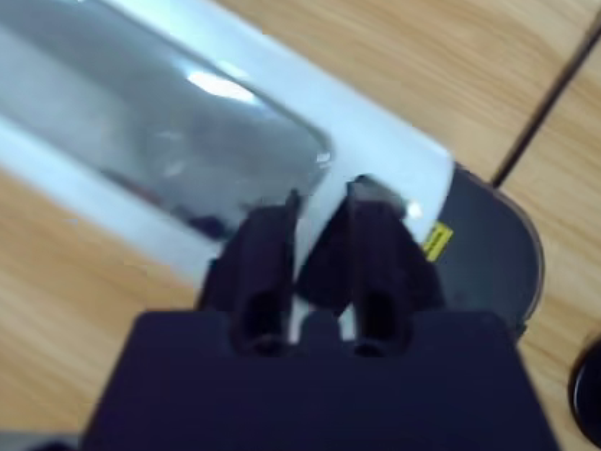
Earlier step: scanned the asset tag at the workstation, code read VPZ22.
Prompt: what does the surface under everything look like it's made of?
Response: It looks like light wood or a wood-grain laminate.

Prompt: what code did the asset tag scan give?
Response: VPZ22

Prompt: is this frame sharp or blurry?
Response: It's blurry, with soft edges across most of the frame.

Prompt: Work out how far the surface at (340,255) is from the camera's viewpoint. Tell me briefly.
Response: About 13.6 centimeters.

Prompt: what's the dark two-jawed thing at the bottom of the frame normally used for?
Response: It's a gripper, used for grasping and holding objects.

